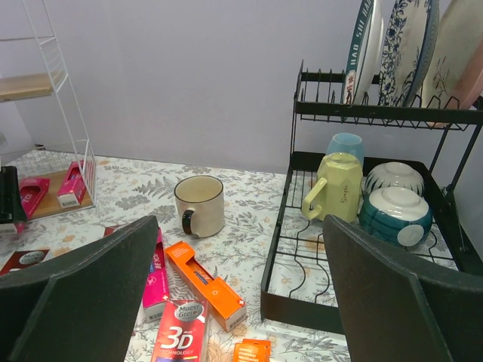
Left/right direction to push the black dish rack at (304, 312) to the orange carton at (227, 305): left.
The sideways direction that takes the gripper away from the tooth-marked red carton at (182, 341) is right.
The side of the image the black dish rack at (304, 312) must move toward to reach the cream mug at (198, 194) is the left.
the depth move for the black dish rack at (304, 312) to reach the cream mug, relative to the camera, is farther
